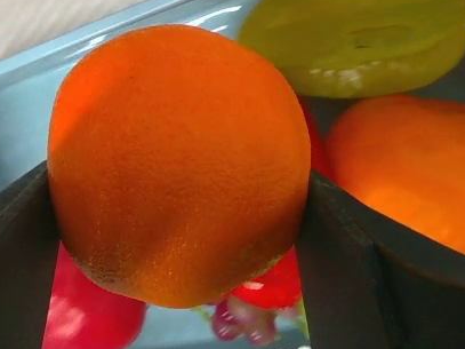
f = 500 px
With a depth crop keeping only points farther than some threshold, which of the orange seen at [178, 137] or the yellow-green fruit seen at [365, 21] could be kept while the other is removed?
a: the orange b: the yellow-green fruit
b

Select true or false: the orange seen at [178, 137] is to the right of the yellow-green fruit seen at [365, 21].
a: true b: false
b

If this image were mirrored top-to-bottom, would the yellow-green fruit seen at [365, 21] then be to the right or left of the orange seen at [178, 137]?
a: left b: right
b

